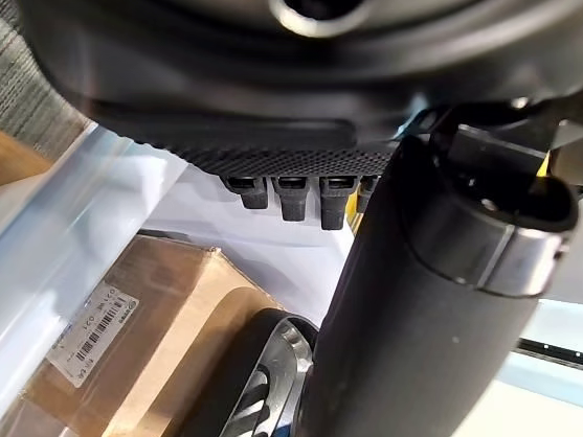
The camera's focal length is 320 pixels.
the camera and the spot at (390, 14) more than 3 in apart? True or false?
False
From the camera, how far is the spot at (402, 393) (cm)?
Depth: 5.9 cm.
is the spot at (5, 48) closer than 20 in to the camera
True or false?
False
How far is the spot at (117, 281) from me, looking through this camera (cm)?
21.7 cm from the camera.
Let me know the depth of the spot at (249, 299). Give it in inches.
That's 9.2 in.
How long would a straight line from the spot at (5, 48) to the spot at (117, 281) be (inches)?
Best guess: 26.5 in.
